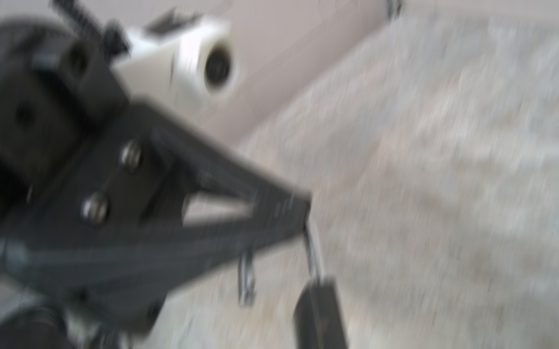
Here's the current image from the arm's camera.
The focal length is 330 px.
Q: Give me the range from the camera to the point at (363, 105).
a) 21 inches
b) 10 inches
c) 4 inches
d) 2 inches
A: a
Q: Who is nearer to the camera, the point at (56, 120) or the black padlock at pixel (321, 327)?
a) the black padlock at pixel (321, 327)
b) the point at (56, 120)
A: a
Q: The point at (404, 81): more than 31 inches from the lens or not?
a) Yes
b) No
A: b
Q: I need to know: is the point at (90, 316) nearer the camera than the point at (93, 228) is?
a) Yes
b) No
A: b
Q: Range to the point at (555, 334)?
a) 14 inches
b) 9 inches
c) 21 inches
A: b
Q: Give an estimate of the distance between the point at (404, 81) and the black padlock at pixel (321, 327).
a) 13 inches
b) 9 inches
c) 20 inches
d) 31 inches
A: c
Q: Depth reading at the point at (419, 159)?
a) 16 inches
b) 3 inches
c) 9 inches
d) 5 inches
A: a
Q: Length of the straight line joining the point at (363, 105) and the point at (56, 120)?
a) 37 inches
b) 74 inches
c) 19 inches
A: c
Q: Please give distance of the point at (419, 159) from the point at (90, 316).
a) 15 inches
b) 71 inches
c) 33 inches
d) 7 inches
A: a
